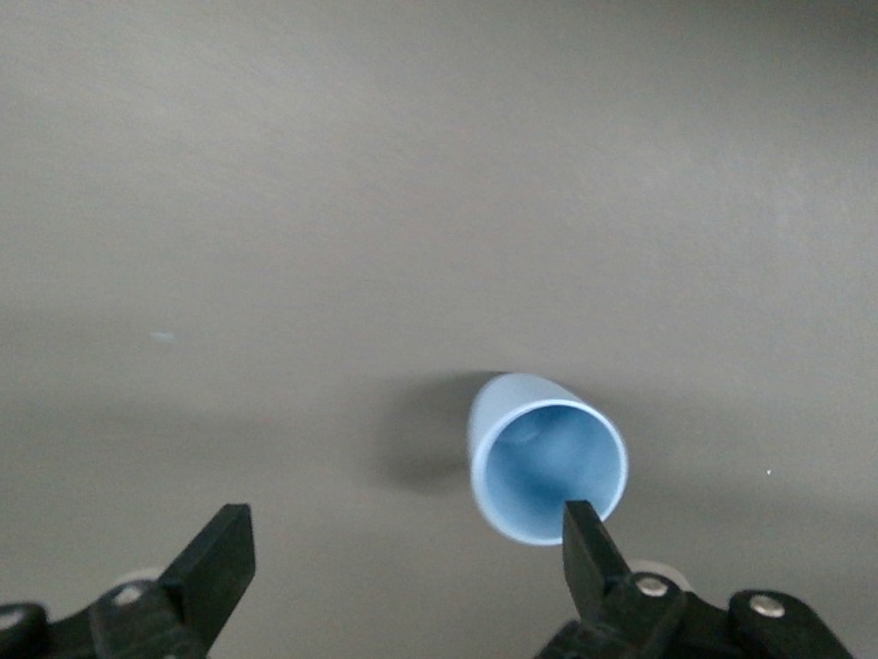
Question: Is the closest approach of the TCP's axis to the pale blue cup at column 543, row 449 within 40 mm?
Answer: nope

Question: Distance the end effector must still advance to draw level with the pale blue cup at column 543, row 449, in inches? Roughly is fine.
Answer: 7 in ahead.

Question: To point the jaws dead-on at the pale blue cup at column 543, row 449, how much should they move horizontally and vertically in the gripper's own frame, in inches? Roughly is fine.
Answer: It's 3 in right and 1 in down.

